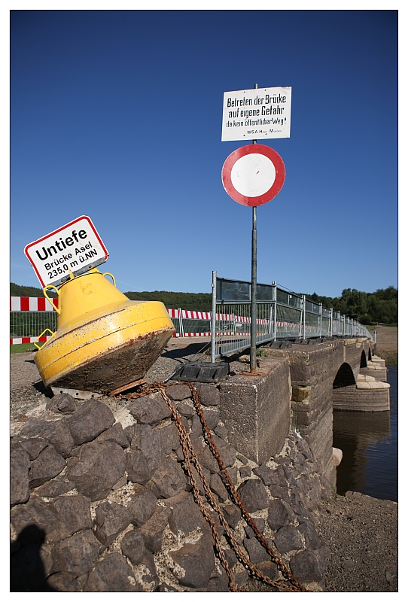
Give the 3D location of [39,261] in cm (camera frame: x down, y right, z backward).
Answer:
(-31, -130, -323)

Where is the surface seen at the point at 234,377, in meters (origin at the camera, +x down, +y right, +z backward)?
(0.72, 0.29, -3.86)

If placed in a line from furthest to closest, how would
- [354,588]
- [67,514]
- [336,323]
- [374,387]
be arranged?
[374,387] > [336,323] > [354,588] > [67,514]

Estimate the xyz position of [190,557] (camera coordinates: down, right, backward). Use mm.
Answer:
(1602, -87, -2566)

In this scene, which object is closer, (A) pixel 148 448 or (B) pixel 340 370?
(A) pixel 148 448

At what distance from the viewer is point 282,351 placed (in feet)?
18.9

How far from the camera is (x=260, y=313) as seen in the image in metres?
6.44

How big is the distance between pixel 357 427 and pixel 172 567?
64.2 ft

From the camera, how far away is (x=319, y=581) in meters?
3.21

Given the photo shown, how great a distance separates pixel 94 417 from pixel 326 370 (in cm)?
597

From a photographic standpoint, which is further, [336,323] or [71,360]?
[336,323]

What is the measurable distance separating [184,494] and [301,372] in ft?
10.1

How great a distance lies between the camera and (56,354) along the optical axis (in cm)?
287

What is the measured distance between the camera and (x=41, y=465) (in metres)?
2.26

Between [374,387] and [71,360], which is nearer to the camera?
[71,360]

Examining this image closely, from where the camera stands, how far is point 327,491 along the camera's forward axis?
5.45m

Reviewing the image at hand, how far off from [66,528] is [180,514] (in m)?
0.85

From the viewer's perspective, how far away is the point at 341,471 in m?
13.0

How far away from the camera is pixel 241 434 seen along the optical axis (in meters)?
3.57

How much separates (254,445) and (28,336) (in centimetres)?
516

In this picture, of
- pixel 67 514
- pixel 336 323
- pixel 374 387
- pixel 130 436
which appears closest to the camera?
pixel 67 514

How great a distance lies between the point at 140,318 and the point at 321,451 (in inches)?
206

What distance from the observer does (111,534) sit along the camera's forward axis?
2334mm
